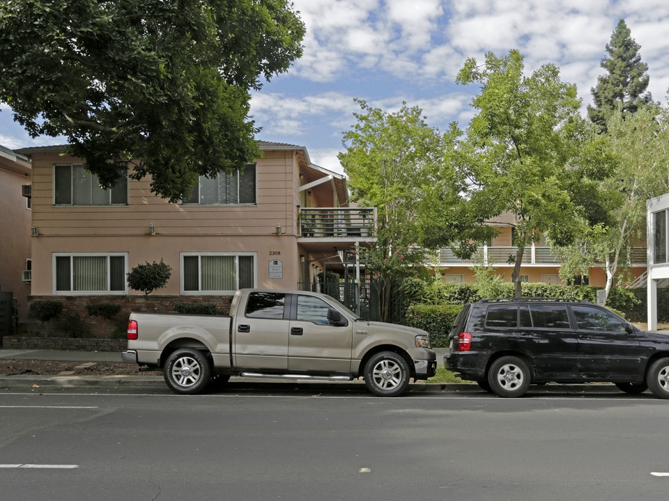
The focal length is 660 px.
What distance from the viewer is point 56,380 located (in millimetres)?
12650

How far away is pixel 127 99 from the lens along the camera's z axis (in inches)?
476

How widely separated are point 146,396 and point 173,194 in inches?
214

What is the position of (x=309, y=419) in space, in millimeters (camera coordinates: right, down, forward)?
(-330, 2259, 8871)

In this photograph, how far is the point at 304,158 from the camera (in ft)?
70.2

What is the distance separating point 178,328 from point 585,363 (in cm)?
686

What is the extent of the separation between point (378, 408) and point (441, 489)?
4.34m

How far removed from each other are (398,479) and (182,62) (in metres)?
8.59

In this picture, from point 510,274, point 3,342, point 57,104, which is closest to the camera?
point 57,104

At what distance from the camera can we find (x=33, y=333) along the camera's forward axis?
19359mm

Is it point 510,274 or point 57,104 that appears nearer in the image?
point 57,104

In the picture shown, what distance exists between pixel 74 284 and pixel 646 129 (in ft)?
82.4

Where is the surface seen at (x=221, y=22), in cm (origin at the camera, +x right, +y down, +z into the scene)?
(-223, -449, 1308)

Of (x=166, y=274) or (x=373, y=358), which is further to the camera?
(x=166, y=274)

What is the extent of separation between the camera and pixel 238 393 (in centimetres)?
1168

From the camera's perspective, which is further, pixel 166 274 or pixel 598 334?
pixel 166 274

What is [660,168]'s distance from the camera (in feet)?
96.6

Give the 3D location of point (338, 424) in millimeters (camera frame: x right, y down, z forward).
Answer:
(49, 2228, 8500)

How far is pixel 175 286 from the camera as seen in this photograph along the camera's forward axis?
66.2 feet

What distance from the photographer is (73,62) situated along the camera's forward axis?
12.3 meters

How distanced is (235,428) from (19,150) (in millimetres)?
15702

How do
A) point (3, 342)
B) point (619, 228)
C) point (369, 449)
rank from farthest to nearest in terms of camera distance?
point (619, 228) → point (3, 342) → point (369, 449)

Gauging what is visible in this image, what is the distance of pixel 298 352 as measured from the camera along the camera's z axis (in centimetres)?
1110
